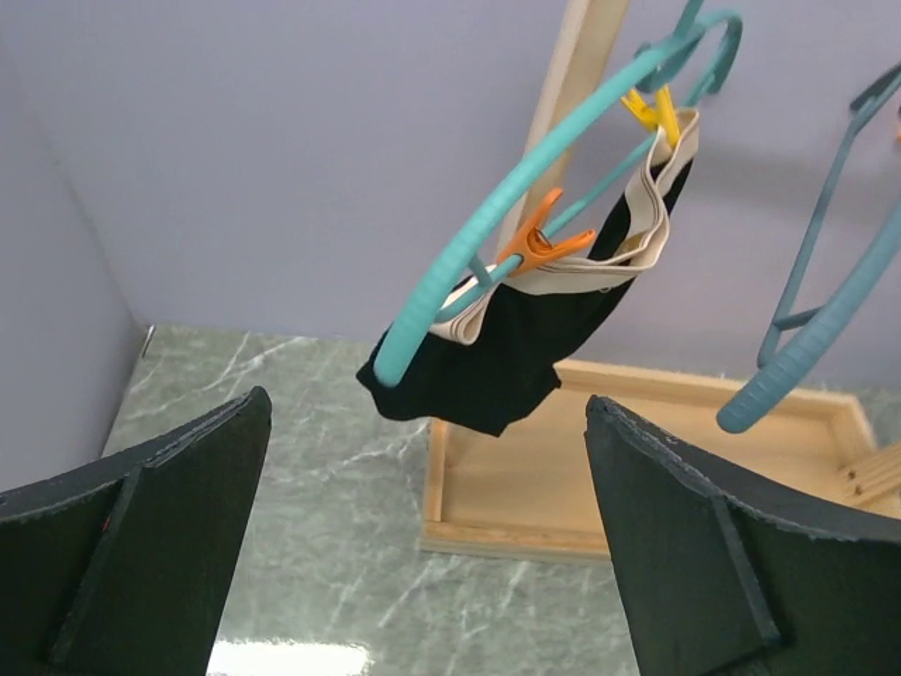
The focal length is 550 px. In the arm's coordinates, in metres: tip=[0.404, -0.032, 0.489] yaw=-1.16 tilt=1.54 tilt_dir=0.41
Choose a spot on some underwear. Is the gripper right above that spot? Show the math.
Underwear: at (480, 372)
Where the gripper would land: (359, 662)
Gap right in the image ≈ 0.064 m
Gap up in the image ≈ 0.161 m
Image right, in the arm's axes = (cos(yaw), sin(yaw)) = (cos(-1.16), sin(-1.16)) = (0.399, -0.917)
Image up, in the arm's axes = (-sin(yaw), cos(yaw)) = (0.917, 0.399)
Move = gap right · image right + gap up · image up = 0.064 · (0.399, -0.917) + 0.161 · (0.917, 0.399) = (0.173, 0.006) m
New position = tip + move = (0.404, -0.032) + (0.173, 0.006) = (0.577, -0.026) m
Distance to move = √(0.173² + 0.006²) = 0.173 m
Lined up (within 0.02 m)? 0.173 ≥ 0.02, so no
